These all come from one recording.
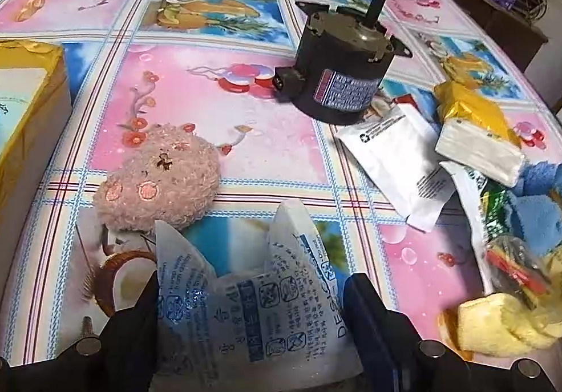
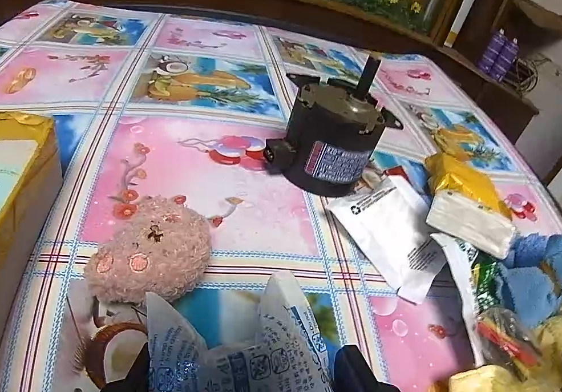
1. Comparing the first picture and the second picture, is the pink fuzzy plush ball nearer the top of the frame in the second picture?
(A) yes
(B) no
(B)
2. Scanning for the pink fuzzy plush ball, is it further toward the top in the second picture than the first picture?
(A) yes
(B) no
(B)
